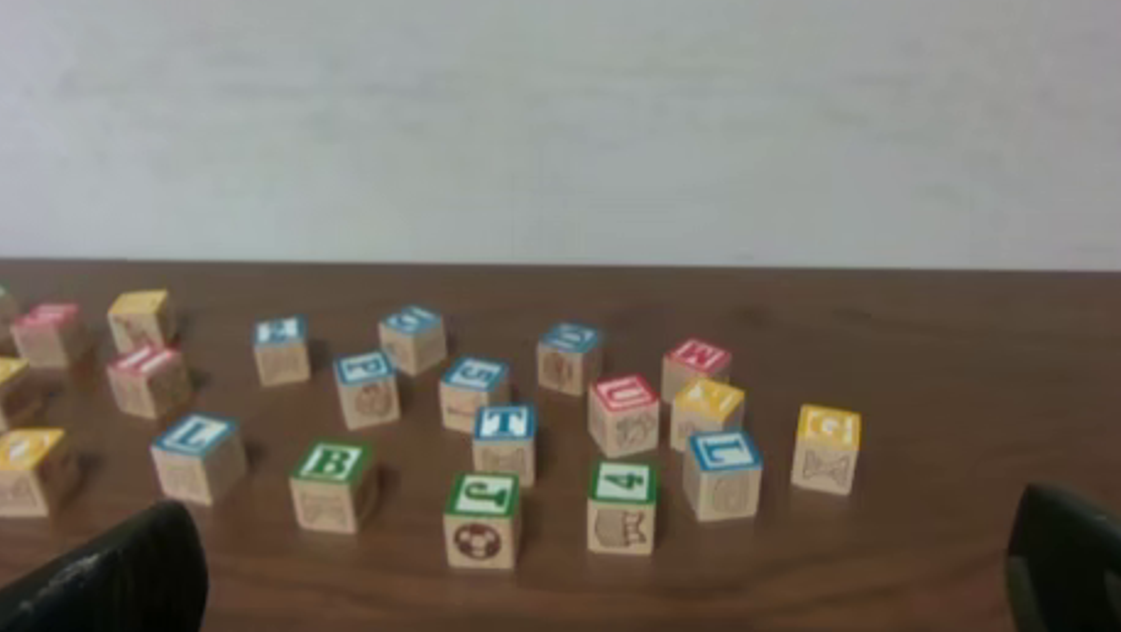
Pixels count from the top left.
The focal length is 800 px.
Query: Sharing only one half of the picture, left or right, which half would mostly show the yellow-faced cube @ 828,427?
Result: right
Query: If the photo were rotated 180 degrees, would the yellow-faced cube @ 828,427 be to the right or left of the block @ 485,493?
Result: left
